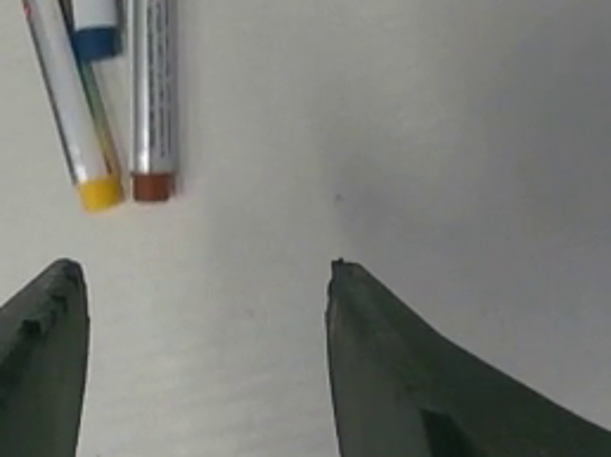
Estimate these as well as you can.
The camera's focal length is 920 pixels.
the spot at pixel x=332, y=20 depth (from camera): 212 mm
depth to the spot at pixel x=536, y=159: 207 mm
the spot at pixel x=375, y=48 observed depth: 211 mm
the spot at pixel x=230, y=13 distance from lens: 217 mm
